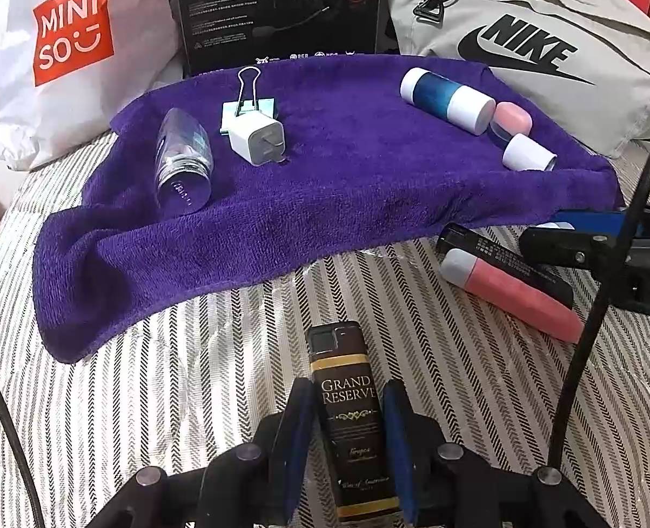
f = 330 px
Hey, which is nearer the camera, the purple towel at pixel column 325, row 188 or the white charger at pixel column 258, row 137? purple towel
Give the depth of the teal binder clip at pixel column 246, row 102 relative to the camera. (in inches) Digits only. 9.1
What depth would a depth sensor at the camera report for the striped bedcover at pixel column 135, row 415 in inches? Digits only. 4.6
depth from camera for the white cylinder at pixel column 527, row 153
(in inches) Digits only. 7.3
nearer the camera? the pink cap at pixel column 511, row 115 or point column 524, row 262 point column 524, row 262
When you look at this picture and think about how far things are from the camera, which would you say is nearer, the blue-and-white bottle at pixel column 446, row 97 or point column 145, row 89? blue-and-white bottle at pixel column 446, row 97
How far into the scene is point column 565, row 81, counting from the camera in inches? Digits only. 9.1
Depth estimate for point column 135, row 291, please. (in inches) Digits only. 5.6
